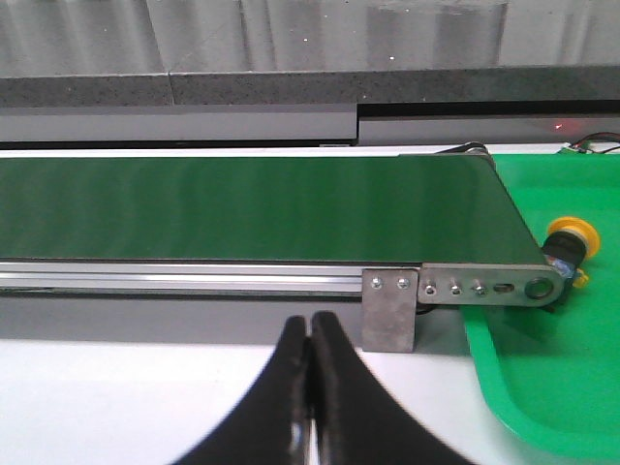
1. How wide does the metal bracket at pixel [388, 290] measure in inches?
1.3
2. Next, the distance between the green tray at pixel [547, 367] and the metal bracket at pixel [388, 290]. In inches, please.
4.4
